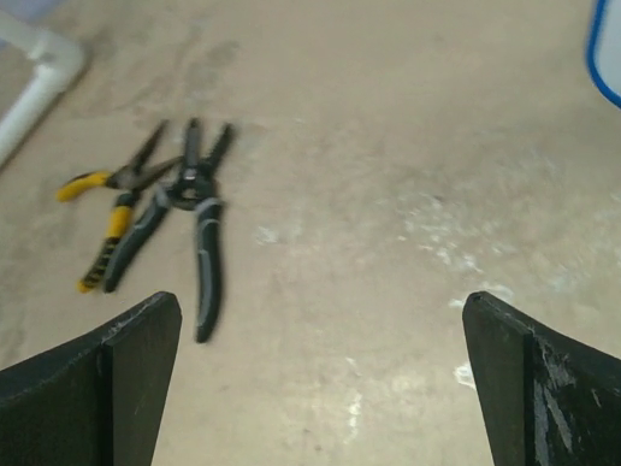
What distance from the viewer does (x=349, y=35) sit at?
35.5 centimetres

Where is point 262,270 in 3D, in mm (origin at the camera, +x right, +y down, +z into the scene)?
(-32, 26, 358)

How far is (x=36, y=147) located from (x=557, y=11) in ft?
1.691

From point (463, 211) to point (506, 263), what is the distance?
0.122 ft

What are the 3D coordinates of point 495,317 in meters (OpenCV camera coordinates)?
(0.044, 0.020, 0.123)

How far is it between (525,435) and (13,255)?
0.572 metres

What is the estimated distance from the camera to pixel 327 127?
1.147 ft

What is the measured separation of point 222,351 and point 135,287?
0.364 ft

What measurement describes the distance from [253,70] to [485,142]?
19.5 cm

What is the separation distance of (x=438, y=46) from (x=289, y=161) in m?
0.122

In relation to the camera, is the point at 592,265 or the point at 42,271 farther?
the point at 42,271

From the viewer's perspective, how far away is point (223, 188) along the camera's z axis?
1.294ft

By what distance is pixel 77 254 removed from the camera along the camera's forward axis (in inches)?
19.10

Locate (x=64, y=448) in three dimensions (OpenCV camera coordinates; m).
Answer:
(-0.040, 0.035, 0.084)

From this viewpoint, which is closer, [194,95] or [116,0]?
[194,95]

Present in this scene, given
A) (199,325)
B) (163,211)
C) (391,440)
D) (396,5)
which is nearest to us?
(391,440)

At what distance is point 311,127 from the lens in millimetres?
358

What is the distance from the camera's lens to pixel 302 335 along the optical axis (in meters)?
0.330

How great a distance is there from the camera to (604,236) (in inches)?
9.59

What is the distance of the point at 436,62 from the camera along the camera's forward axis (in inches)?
12.31

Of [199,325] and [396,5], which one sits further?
[199,325]

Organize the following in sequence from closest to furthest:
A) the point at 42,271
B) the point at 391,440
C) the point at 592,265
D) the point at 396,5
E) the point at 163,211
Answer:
1. the point at 592,265
2. the point at 391,440
3. the point at 396,5
4. the point at 163,211
5. the point at 42,271

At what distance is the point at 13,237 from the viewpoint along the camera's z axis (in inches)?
21.97
